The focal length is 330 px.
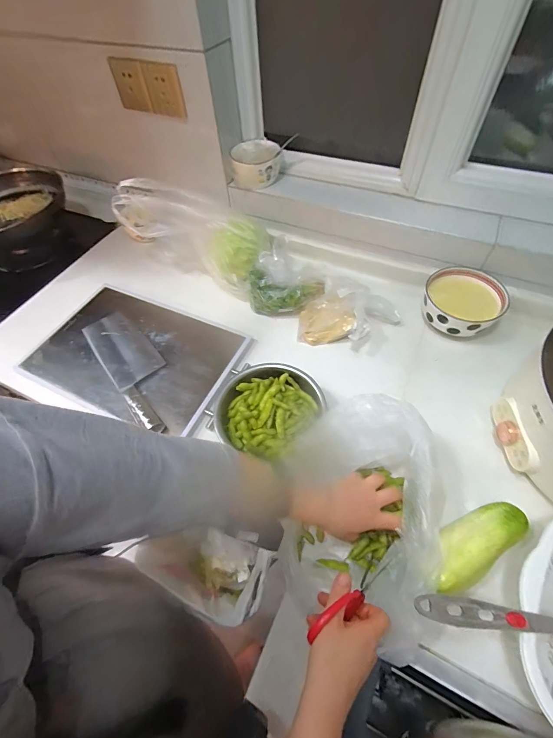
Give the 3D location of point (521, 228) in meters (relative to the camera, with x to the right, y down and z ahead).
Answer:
(0.502, -0.286, 0.670)

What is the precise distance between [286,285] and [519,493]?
1.833 ft

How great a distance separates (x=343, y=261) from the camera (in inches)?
31.34

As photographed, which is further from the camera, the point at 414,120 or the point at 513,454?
the point at 414,120

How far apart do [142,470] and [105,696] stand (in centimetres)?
23.3

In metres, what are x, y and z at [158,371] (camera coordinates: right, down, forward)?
(-0.234, 0.005, 0.651)

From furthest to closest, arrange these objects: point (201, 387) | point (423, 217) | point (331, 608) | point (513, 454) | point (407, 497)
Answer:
1. point (423, 217)
2. point (201, 387)
3. point (513, 454)
4. point (407, 497)
5. point (331, 608)

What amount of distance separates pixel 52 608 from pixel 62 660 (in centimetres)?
5.0

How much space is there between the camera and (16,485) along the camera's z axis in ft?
0.666

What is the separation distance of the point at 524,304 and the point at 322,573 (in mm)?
635

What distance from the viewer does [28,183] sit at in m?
0.941

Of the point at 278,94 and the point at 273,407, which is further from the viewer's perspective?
the point at 278,94

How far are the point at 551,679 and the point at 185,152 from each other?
1.663m

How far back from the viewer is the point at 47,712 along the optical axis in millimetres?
273

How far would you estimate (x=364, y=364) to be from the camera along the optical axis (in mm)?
676

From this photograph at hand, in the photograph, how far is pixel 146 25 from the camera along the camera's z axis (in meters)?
0.619

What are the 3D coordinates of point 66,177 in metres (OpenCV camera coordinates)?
(-0.679, -0.619, 1.058)

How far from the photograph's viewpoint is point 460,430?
59.8 cm

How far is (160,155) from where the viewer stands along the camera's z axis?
1.285 metres

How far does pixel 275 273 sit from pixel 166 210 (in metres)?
0.285

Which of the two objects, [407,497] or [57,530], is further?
[407,497]

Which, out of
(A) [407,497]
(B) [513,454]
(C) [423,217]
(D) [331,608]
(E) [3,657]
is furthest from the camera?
(C) [423,217]

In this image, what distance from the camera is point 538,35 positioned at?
1.144 meters
